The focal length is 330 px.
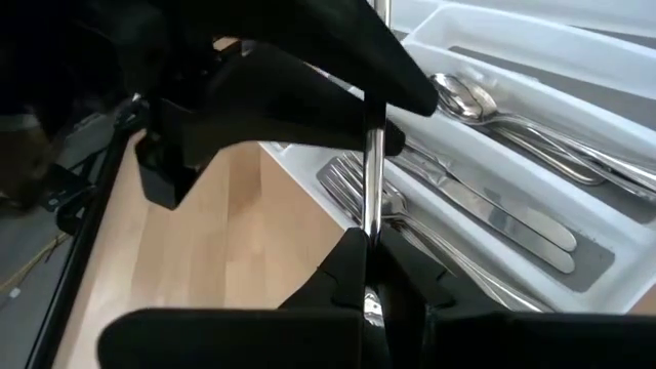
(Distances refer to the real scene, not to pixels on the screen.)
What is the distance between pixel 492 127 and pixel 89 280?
20.09 inches

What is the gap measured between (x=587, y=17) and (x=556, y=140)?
145 mm

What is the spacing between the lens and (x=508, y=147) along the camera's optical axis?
0.256m

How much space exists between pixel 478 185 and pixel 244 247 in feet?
0.765

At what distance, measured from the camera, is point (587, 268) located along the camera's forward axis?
0.203 meters

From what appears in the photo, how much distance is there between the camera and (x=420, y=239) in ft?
0.832

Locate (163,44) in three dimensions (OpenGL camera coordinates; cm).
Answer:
(-5.2, 4.5, -10.3)

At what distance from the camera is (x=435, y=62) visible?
0.320 m

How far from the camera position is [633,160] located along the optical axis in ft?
0.708

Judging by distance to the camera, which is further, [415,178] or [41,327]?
[41,327]

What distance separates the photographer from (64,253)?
470mm

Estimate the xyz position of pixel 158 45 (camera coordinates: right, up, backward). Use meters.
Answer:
(-0.053, 0.044, -0.102)

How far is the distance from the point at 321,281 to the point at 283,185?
0.308 meters

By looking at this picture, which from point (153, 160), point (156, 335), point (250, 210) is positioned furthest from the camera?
point (250, 210)

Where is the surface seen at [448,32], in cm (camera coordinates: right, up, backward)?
(12.6, 16.6, -35.2)

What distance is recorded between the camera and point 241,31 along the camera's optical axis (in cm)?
8.6

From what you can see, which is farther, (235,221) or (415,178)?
(235,221)

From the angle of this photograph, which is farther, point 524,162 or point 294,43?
point 524,162

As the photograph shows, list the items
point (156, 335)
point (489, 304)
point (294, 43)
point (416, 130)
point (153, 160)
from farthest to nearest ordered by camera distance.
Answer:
point (416, 130), point (153, 160), point (294, 43), point (489, 304), point (156, 335)

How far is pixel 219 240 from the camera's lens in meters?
0.370

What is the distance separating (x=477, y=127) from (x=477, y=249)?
0.100 m

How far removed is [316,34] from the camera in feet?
0.286

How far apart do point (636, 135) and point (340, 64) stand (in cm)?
22.9
